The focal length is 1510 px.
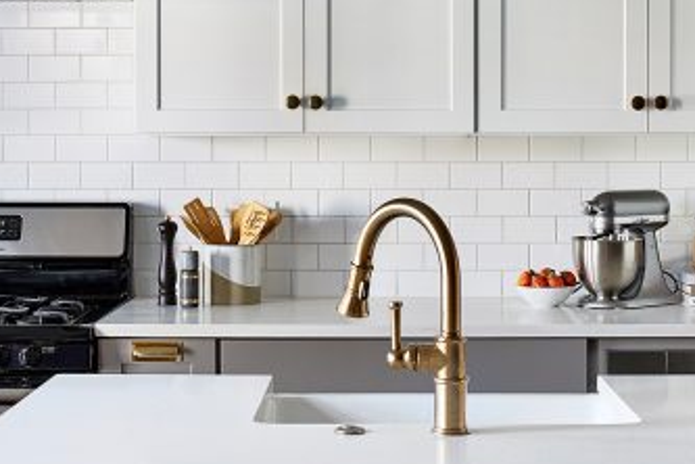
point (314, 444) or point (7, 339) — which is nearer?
point (314, 444)

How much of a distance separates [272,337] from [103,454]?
1.73 meters

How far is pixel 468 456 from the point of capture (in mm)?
2400

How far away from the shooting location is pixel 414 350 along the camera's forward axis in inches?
96.8

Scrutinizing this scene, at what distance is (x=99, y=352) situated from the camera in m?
4.12

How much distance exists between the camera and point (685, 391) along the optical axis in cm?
294

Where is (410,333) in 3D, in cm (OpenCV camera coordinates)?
(17, 27, 411)

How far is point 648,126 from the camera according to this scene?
4.40 metres

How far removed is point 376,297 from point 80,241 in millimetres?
945

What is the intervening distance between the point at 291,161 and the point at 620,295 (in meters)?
1.13

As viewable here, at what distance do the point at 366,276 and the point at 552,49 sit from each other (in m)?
2.12

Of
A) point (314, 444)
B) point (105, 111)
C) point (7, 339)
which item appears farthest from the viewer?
point (105, 111)

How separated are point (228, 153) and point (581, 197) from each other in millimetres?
1131

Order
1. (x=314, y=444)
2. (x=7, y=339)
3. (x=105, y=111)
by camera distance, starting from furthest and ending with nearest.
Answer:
(x=105, y=111) → (x=7, y=339) → (x=314, y=444)

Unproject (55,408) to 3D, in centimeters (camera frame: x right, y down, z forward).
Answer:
(-54, 33, 280)

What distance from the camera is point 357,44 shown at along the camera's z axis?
438cm

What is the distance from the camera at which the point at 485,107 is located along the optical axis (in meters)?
4.39

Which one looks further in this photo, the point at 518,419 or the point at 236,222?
the point at 236,222

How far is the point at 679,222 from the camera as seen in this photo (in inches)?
189

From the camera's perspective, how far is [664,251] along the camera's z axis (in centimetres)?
482

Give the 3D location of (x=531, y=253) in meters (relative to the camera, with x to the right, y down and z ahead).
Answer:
(0.58, 0.07, 4.81)

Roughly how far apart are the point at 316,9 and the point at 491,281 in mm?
1070

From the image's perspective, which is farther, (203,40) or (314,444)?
(203,40)
